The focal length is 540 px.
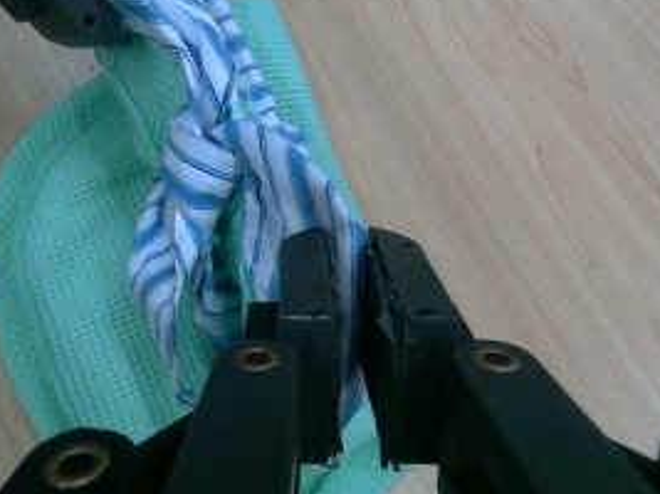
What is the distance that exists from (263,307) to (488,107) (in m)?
0.205

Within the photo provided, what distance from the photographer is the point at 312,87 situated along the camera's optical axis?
0.228 m

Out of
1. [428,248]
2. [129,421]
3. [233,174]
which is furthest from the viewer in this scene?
[428,248]

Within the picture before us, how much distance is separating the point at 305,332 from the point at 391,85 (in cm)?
19.0

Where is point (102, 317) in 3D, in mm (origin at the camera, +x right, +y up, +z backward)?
(-73, -23, -169)

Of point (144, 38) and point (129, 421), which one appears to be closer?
point (144, 38)

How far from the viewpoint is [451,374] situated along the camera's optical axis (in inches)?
2.77

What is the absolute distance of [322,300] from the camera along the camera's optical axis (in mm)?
76

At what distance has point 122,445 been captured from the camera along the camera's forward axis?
5.8 cm

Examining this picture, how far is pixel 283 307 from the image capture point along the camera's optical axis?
75mm

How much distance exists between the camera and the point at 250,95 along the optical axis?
11.5 cm

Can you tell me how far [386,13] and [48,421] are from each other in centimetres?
22.2

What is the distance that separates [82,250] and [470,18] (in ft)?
0.704

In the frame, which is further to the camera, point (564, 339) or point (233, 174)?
point (564, 339)

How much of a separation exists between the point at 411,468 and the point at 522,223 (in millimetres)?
113

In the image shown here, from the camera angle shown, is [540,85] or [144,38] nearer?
[144,38]

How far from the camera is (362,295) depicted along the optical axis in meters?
0.094

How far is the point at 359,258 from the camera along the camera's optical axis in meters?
0.094

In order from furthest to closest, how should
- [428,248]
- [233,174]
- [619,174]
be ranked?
[619,174], [428,248], [233,174]

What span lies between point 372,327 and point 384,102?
168 millimetres

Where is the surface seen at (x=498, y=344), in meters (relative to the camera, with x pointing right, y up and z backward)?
(0.022, -0.013, -0.074)

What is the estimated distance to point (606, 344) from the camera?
22.5 cm

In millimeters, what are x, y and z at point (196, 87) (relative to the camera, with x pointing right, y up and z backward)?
(-25, 30, -99)
